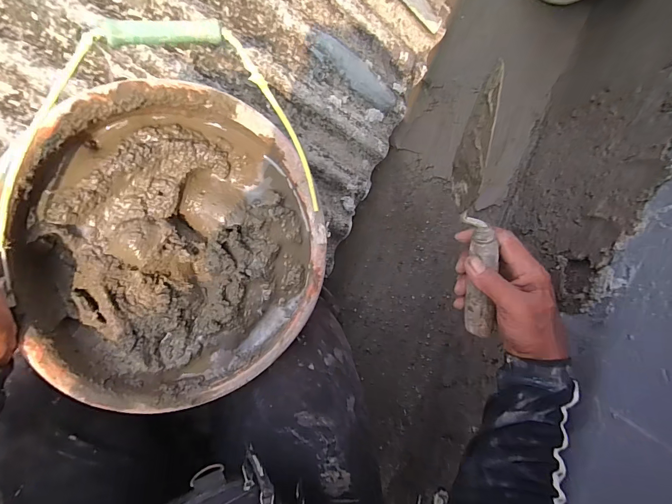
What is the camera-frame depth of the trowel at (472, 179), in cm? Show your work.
Edge pixels: (490, 72), (483, 337)
Real size across the view ≈ 27.6 cm
Size in the image = √((490 − 483)² + (337 − 72)²) = 265 px
Focal length ≈ 360 px
Depth = focal length × real size / size in the image = 360 × 27.6 / 265 = 37.5 cm
